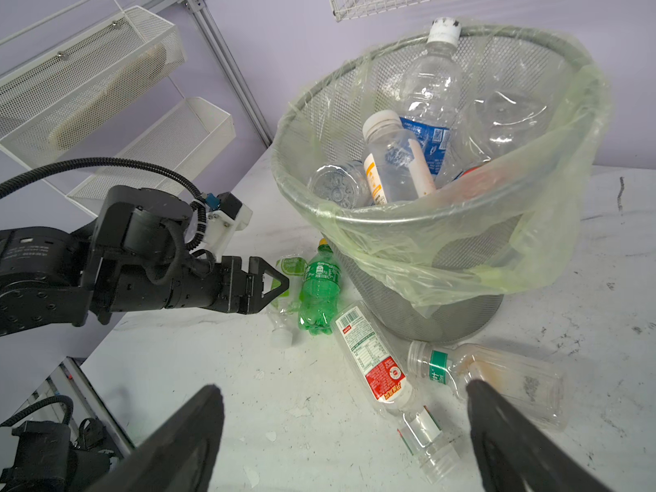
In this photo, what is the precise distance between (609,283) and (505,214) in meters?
0.334

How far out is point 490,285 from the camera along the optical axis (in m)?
0.188

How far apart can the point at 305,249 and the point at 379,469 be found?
35.9 cm

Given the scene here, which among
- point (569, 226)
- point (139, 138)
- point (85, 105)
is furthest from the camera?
point (139, 138)

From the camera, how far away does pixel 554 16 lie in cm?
36.2

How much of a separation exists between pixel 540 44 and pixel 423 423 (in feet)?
1.193

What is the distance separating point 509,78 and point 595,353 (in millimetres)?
313

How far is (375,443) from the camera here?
0.347m

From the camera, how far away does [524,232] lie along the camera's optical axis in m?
0.175

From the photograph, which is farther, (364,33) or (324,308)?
(364,33)

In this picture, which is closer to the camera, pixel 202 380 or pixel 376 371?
pixel 376 371

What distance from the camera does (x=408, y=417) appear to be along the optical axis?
12.25 inches

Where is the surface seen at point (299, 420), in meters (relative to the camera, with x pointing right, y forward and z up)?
(-0.038, 0.394, -0.228)

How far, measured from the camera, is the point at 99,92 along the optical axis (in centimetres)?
45.9

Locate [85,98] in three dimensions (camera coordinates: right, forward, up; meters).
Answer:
(-0.380, 0.446, 0.217)

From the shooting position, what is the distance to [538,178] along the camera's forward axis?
15.0 cm

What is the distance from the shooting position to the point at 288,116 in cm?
29.6
